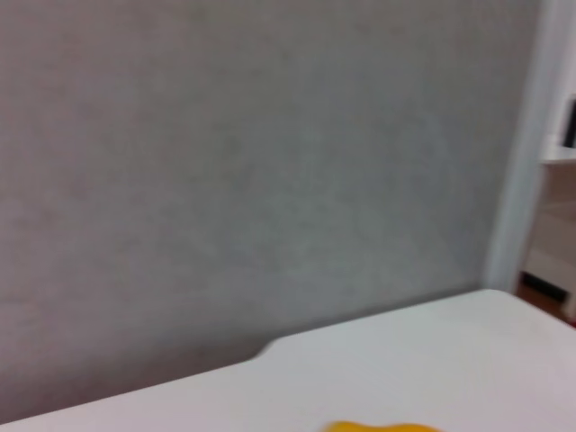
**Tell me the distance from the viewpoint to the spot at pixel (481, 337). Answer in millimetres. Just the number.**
678

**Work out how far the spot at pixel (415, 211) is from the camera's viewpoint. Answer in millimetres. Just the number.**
691

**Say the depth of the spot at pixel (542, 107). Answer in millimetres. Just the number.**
686

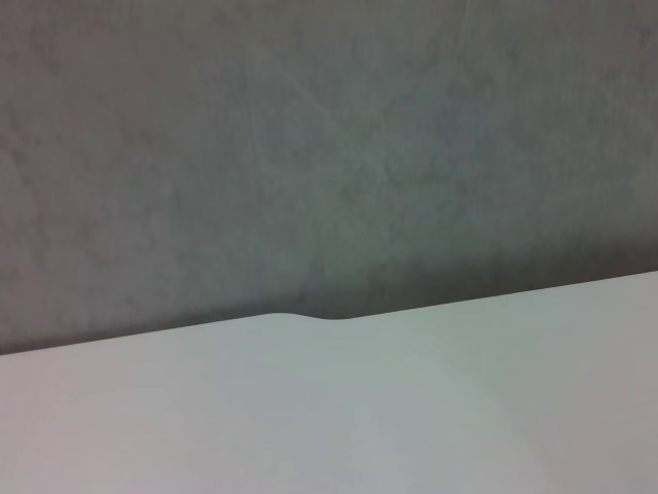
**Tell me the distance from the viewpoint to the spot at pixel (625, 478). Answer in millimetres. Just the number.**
360

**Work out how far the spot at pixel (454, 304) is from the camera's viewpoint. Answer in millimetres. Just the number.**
525

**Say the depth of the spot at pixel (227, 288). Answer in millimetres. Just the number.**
521

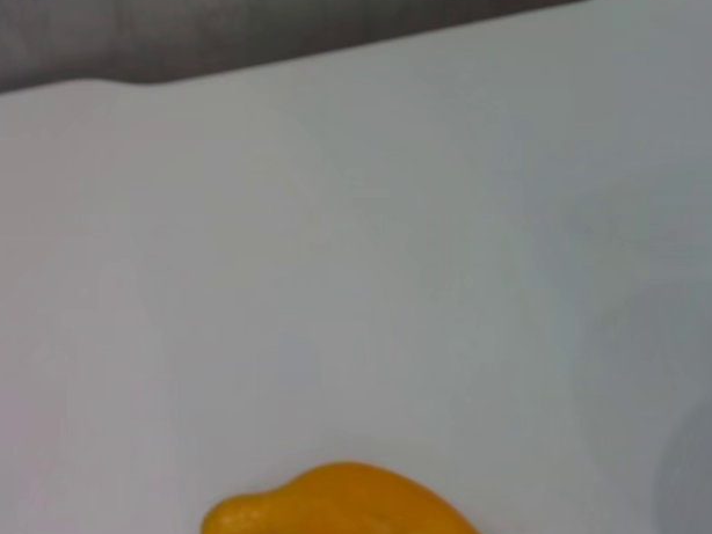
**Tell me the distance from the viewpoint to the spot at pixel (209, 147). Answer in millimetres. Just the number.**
422

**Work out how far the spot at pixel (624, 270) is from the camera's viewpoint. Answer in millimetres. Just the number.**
346

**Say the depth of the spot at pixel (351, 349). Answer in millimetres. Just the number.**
317

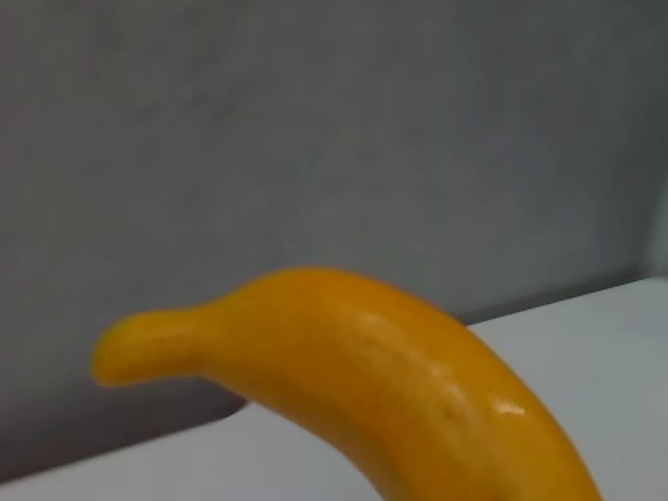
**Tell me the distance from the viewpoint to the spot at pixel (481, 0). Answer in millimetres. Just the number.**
584

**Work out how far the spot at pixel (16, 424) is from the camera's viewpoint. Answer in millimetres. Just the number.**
584

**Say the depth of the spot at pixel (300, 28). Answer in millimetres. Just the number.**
539

